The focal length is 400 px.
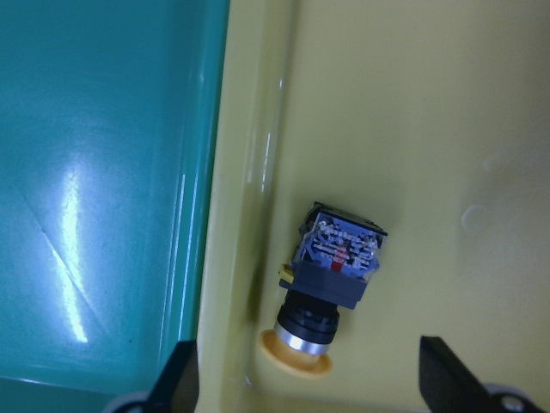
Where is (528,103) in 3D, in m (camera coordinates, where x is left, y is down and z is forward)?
(-0.122, -0.050, 0.193)

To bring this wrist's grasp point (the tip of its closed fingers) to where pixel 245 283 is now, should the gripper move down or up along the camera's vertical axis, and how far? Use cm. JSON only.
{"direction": "up", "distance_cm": 2.0}

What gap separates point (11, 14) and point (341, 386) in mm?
252

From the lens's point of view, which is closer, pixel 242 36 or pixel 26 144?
pixel 242 36

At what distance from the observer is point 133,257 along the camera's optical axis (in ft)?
0.687

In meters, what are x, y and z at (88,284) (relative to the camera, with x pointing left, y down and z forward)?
(0.100, 0.041, 0.213)

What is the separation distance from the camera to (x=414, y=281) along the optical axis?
0.211 m

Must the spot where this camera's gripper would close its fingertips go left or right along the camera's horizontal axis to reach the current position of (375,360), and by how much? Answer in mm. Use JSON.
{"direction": "right", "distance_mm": 43}

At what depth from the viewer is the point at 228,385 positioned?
199mm

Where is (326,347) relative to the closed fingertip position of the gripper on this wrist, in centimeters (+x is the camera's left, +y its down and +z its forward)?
(-1.1, 0.8, 2.6)

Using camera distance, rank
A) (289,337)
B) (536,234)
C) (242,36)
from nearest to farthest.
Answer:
1. (242,36)
2. (289,337)
3. (536,234)

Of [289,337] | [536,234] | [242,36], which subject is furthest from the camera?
[536,234]

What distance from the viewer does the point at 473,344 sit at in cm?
21.9

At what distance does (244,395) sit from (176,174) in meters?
0.122

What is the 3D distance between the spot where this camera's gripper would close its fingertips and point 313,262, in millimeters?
38

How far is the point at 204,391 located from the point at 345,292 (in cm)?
8.3

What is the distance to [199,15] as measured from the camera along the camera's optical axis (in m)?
0.184

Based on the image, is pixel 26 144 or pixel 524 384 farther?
pixel 524 384

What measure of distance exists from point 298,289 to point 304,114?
83 mm

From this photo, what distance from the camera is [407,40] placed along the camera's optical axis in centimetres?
18.7

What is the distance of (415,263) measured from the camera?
0.686ft

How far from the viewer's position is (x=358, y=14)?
0.605 feet

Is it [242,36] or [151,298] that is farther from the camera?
[151,298]

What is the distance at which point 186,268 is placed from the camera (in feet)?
0.610

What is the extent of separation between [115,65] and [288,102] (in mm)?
84

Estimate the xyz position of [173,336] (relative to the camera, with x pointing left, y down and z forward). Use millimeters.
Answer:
(51, 64, 198)
